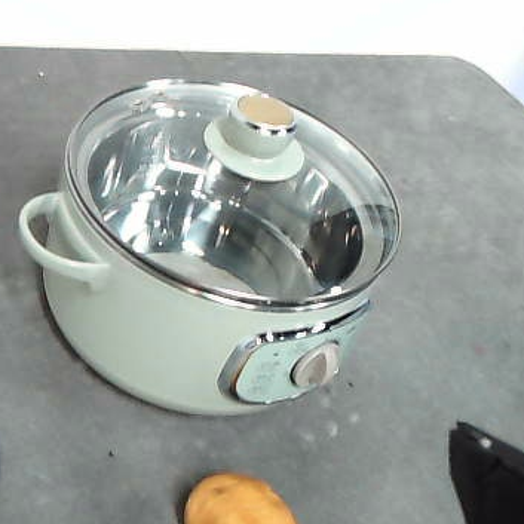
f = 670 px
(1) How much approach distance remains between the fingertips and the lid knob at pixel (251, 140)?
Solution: approx. 32.9 centimeters
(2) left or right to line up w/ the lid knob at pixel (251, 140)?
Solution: right
